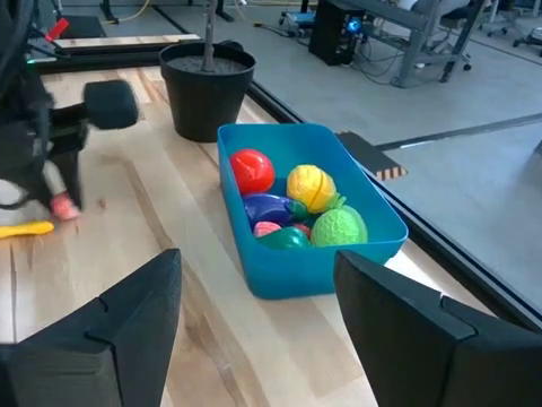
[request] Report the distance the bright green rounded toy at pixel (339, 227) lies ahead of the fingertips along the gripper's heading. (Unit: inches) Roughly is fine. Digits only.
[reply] 7
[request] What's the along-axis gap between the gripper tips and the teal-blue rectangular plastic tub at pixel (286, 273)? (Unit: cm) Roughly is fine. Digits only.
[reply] 14
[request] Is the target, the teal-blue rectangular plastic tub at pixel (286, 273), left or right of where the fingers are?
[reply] right
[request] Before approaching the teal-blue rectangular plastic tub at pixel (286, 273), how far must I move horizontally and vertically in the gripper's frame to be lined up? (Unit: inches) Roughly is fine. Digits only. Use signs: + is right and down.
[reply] 1, 4
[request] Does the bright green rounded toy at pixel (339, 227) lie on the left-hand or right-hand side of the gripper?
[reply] right
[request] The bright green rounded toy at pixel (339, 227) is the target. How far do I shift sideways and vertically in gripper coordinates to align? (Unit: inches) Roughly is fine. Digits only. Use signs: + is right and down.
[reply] 3, 3
